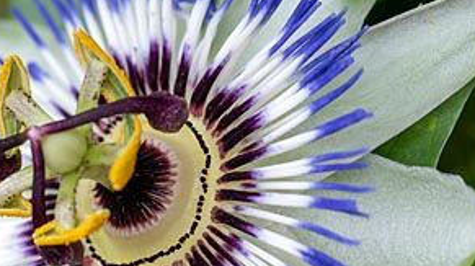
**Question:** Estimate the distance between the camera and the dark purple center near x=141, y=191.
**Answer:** 27.8 centimetres

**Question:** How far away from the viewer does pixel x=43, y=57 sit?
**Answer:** 29.1 centimetres

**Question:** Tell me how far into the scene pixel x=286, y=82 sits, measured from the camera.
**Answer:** 26.6 centimetres

